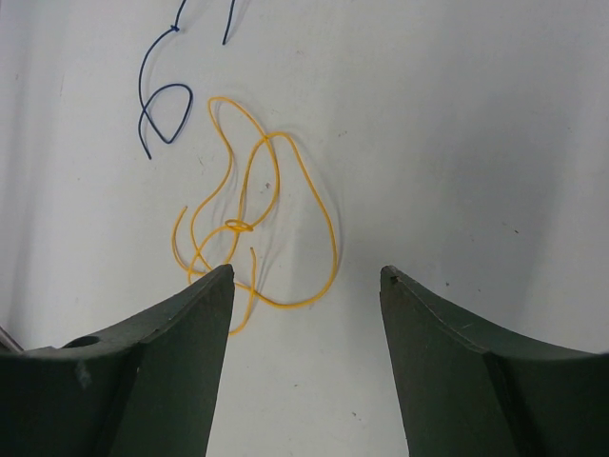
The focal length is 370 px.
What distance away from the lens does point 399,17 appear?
201 millimetres

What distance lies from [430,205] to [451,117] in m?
0.044

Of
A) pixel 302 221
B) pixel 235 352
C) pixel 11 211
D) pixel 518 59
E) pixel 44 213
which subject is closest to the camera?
pixel 518 59

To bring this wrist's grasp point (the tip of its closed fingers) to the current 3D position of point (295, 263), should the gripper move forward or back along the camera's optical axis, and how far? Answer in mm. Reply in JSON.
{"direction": "forward", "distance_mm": 80}

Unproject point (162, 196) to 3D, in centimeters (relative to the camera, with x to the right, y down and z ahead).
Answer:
(-12.1, -2.9, 30.6)

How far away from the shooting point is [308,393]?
219 mm

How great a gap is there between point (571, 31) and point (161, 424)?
0.678ft

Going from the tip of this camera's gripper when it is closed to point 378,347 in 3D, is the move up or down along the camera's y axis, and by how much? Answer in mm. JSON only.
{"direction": "down", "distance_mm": 45}

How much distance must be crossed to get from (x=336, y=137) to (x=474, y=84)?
7.7cm

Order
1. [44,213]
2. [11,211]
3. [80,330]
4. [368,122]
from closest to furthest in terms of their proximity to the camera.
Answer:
[368,122] < [80,330] < [44,213] < [11,211]

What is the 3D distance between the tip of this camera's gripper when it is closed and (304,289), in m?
0.077

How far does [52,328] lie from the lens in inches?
15.82

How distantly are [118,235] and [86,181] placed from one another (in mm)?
86

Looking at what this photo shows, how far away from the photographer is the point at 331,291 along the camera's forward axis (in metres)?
0.214

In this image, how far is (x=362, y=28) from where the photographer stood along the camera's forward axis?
0.213 metres

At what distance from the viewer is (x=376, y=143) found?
0.670 feet

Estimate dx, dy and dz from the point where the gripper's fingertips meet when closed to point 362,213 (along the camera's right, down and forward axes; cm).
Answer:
(3.1, -2.7, 5.7)

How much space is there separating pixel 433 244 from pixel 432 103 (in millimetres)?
72

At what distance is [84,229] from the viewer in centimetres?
37.6

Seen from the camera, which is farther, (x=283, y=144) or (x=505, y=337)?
(x=283, y=144)

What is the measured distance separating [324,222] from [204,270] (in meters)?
0.108

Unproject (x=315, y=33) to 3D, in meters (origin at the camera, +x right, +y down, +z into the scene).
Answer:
(0.004, -0.123, 0.231)

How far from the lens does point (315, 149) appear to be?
226 millimetres

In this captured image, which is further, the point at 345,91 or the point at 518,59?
the point at 345,91

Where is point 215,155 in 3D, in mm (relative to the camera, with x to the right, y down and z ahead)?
(-69, -56, 274)

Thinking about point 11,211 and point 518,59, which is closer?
point 518,59

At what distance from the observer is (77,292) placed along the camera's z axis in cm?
37.6
